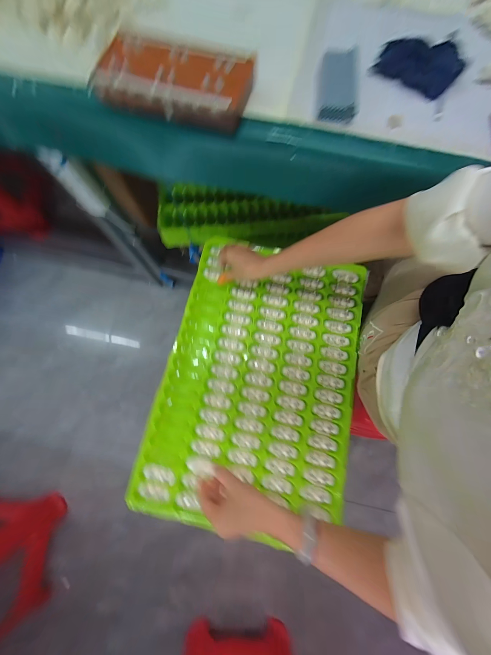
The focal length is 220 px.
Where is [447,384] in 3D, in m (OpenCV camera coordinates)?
(0.196, 0.055, 0.215)

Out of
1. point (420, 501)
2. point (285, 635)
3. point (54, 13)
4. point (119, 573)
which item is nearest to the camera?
point (420, 501)

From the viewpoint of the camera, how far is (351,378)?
479 mm

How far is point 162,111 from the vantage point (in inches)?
12.82

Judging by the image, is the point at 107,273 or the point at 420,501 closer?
the point at 420,501

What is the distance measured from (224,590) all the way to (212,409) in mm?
1004

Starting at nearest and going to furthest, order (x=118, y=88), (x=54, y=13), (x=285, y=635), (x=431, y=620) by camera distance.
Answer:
(x=431, y=620) → (x=118, y=88) → (x=54, y=13) → (x=285, y=635)

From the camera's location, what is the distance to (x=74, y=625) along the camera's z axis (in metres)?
0.86

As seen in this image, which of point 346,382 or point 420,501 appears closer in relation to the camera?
point 420,501

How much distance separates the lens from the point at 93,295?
1157 mm

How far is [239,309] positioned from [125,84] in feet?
1.28

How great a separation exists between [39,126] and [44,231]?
1160mm

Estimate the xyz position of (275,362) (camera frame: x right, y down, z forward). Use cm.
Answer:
(6.7, 7.7, 49.0)

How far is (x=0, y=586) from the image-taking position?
850 millimetres

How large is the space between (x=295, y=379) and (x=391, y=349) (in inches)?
7.43

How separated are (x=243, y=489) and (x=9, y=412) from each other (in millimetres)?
1258

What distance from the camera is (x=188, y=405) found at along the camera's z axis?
47.0 centimetres

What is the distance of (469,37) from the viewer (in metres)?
0.37

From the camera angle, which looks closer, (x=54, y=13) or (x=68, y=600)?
(x=54, y=13)

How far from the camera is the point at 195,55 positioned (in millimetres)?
330

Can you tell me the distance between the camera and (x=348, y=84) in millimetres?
382

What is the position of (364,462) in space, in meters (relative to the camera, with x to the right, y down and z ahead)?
(0.517, 0.589, 0.968)

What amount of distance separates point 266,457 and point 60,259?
1.39 m
